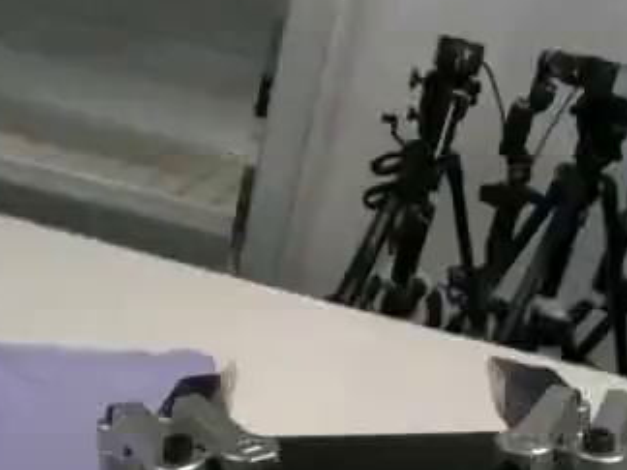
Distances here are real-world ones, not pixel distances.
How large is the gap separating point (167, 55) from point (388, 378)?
1020mm

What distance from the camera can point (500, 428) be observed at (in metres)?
0.44

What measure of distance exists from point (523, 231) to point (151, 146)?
720 mm

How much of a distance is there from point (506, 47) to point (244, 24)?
56.5 cm

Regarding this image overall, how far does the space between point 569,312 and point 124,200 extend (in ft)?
2.60

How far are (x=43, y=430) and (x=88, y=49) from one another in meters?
1.14

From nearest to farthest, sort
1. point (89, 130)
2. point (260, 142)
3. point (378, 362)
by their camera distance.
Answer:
1. point (378, 362)
2. point (260, 142)
3. point (89, 130)

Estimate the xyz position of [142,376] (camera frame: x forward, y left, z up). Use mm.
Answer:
(405, 106, -88)

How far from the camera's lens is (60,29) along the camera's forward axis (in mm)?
1329

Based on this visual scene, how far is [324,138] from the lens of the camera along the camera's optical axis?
1.42 m

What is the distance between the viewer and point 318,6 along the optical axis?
1.21m

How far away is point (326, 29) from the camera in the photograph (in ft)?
4.02

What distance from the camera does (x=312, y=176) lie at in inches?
56.64

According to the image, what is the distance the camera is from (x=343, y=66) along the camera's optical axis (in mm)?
1388

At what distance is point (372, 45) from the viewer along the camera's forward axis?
1385 mm

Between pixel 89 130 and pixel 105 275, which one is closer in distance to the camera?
pixel 105 275

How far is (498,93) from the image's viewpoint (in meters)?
1.38

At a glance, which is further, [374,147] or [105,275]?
[374,147]

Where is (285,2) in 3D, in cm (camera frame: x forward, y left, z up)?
(80.0, 3.4, 28.7)

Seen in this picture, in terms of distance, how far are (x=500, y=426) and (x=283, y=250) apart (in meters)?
0.93

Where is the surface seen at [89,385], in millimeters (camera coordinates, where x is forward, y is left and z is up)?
(389, 133, -90)

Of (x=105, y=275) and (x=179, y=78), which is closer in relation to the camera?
(x=105, y=275)

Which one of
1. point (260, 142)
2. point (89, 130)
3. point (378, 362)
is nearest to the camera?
point (378, 362)
